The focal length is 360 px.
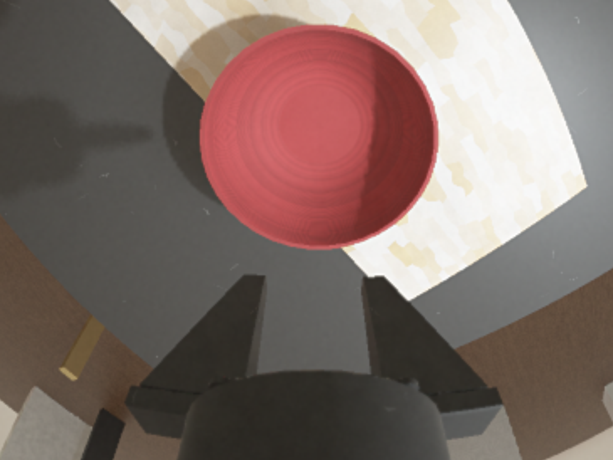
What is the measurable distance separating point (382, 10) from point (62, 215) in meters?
0.330

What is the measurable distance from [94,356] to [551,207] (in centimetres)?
240.7

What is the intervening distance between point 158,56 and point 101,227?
17.0 cm

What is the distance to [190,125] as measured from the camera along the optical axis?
0.254 metres

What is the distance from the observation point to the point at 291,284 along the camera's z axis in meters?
0.331

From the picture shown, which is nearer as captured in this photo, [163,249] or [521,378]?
[163,249]

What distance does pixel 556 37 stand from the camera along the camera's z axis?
0.199 meters

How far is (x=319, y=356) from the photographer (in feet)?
1.271

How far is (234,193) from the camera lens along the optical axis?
237 millimetres

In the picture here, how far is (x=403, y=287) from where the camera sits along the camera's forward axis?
1.078 ft

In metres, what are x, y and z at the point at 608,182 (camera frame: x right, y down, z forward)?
(0.284, -0.044, 0.257)

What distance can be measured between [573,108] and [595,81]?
0.032 meters

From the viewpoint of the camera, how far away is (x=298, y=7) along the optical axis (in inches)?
8.15

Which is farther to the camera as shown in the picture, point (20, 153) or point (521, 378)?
point (521, 378)

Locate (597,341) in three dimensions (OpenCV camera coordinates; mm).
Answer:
(1854, 732, 1736)

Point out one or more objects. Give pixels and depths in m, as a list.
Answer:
- bowl [319, 136]: 0.252 m

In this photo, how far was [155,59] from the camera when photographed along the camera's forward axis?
0.227 metres
